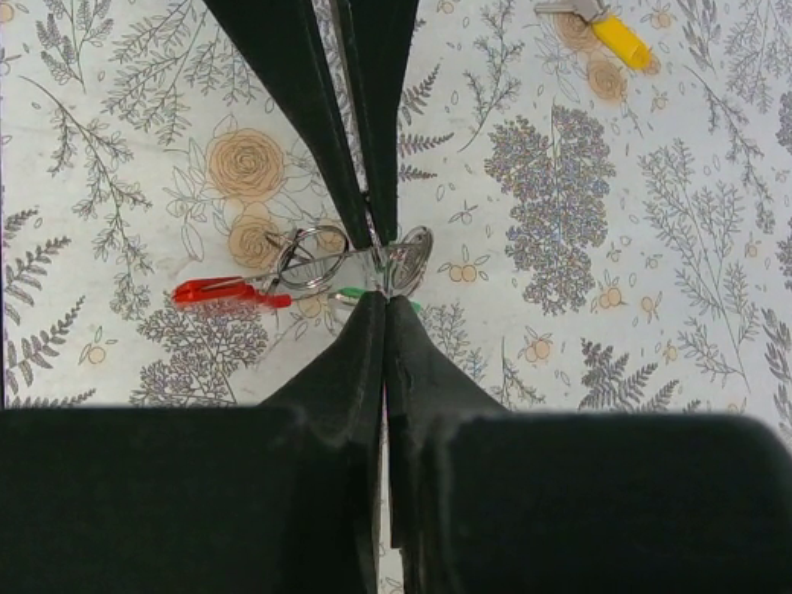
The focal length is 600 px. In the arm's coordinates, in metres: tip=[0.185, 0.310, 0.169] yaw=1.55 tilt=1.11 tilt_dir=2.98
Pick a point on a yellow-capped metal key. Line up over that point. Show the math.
Yellow-capped metal key: at (585, 3)
Going straight down, the gripper lands at: (300, 340)
Error right in the picture: about 0.177 m
Error up in the picture: about 0.220 m
Picture right, in the arm's axes = (cos(yaw), sin(yaw)) = (cos(1.55), sin(1.55)) = (0.021, 1.000)
Picture up, in the arm's axes = (-sin(yaw), cos(yaw)) = (-1.000, 0.021)
Move = error right * picture right + error up * picture up = 0.177 * (0.021, 1.000) + 0.220 * (-1.000, 0.021) = (-0.216, 0.182) m
Goal = tip + move = (0.185, 0.310) + (-0.216, 0.182) = (-0.031, 0.492) m
Distance to move = sqrt((-0.216)^2 + 0.182^2) = 0.282 m
Lined up already (within 0.02 m)? 0.282 >= 0.02, so no
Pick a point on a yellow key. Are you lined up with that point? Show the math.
Yellow key: at (613, 31)
Going straight down, the gripper lands at: (300, 340)
Error right in the picture: about 0.196 m
Error up in the picture: about 0.202 m
Picture right, in the arm's axes = (cos(yaw), sin(yaw)) = (cos(1.55), sin(1.55)) = (0.021, 1.000)
Picture up, in the arm's axes = (-sin(yaw), cos(yaw)) = (-1.000, 0.021)
Move = error right * picture right + error up * picture up = 0.196 * (0.021, 1.000) + 0.202 * (-1.000, 0.021) = (-0.198, 0.200) m
Goal = tip + move = (0.185, 0.310) + (-0.198, 0.200) = (-0.013, 0.510) m
Distance to move = sqrt((-0.198)^2 + 0.200^2) = 0.281 m
Lined up (within 0.02 m)? 0.281 >= 0.02, so no
